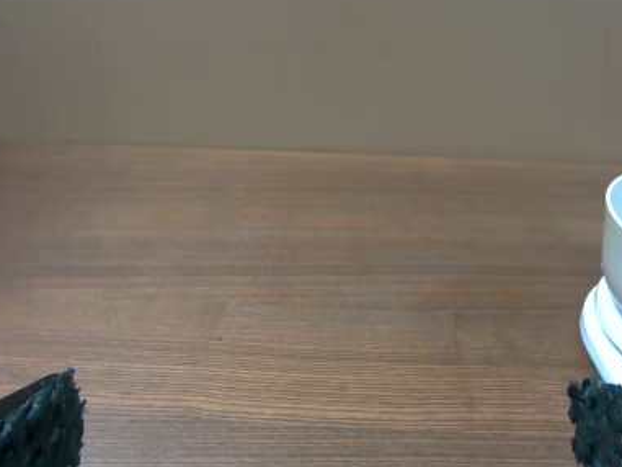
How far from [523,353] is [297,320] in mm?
151

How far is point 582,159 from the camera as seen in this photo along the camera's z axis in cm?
60.7

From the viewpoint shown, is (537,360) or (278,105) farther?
(278,105)

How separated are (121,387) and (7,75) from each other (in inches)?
17.67

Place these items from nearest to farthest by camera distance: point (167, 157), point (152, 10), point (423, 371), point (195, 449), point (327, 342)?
point (195, 449) < point (423, 371) < point (327, 342) < point (152, 10) < point (167, 157)

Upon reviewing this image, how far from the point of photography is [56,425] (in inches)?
3.56

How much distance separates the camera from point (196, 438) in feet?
0.951

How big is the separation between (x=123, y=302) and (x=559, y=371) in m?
0.297

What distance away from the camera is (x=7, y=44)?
0.582 metres

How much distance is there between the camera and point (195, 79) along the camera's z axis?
1.934 feet

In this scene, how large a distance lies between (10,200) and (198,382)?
1.025ft

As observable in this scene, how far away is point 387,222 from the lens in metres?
0.480

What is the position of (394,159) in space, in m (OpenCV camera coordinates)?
(0.096, -0.085, 0.603)

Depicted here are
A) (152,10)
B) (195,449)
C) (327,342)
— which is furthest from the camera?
(152,10)

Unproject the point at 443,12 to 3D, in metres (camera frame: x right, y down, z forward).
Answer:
(0.137, -0.229, 0.534)

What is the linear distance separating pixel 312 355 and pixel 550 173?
0.380 metres

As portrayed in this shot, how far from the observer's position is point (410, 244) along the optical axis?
0.451 metres

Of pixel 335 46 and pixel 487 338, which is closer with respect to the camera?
pixel 487 338

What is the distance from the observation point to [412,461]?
276 mm

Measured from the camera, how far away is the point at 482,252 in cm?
44.1

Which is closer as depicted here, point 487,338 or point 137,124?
point 487,338

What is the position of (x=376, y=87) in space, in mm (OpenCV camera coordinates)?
(73, -162, 581)

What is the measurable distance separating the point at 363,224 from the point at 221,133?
0.769 ft
